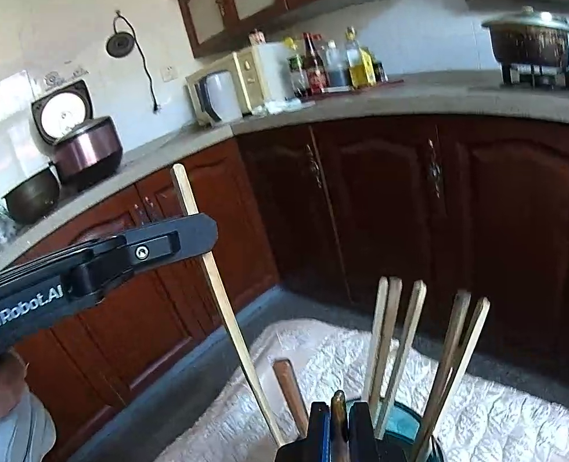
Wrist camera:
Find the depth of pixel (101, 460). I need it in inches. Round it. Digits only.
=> 39
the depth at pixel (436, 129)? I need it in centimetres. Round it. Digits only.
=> 78
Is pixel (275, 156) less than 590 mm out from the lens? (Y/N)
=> N
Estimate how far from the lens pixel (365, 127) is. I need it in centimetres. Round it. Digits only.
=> 93
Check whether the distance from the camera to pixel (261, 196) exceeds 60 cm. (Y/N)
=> Y
